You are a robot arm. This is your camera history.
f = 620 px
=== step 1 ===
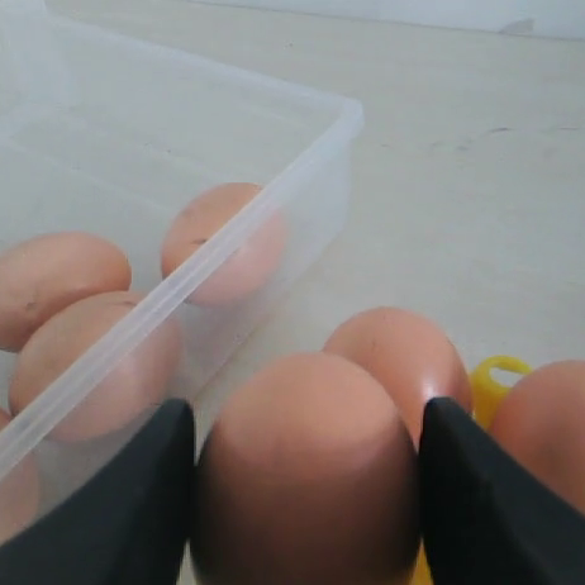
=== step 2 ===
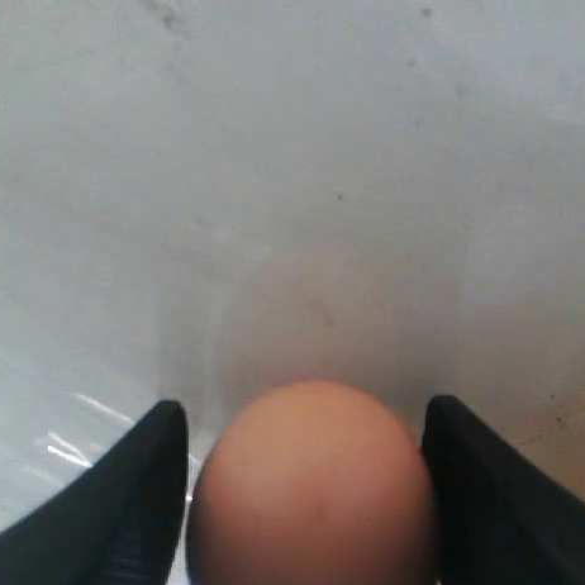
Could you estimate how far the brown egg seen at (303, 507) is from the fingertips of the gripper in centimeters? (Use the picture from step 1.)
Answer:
Close to 3.0 centimetres.
